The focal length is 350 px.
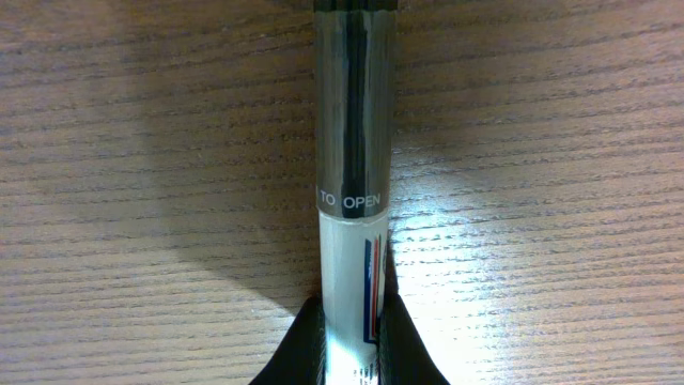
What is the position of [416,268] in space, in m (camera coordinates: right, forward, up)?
(0.018, 0.089, -0.019)

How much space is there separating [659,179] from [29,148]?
14.1cm

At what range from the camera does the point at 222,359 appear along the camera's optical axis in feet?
0.332

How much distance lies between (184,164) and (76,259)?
40mm

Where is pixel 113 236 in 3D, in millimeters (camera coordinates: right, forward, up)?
(-56, 83, -11)

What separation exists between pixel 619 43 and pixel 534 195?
0.034m

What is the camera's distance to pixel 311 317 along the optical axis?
7.9cm

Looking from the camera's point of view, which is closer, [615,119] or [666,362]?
[615,119]

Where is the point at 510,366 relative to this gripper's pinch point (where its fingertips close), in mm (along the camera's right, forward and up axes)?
(52, 10, -19)

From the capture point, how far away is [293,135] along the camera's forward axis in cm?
7.4

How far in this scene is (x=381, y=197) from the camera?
0.224ft

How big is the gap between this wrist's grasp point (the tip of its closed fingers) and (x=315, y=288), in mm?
12

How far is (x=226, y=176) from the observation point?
0.077 m

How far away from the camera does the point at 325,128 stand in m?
0.064

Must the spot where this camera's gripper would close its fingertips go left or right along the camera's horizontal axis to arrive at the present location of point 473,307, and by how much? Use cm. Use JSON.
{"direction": "right", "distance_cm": 3.6}

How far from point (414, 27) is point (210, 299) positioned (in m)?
0.082

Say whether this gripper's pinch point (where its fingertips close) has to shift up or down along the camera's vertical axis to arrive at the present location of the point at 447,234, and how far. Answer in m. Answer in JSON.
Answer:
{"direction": "up", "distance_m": 0.023}

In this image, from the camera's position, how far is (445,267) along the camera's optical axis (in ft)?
0.292

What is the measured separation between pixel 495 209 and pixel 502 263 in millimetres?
17

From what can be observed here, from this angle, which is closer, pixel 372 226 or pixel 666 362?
pixel 372 226

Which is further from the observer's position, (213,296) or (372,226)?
(213,296)

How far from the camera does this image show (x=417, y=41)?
0.218ft

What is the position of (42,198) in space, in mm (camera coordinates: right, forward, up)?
(-69, 79, -1)

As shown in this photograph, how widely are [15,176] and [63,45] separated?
0.033 m

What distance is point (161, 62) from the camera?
6.7 centimetres
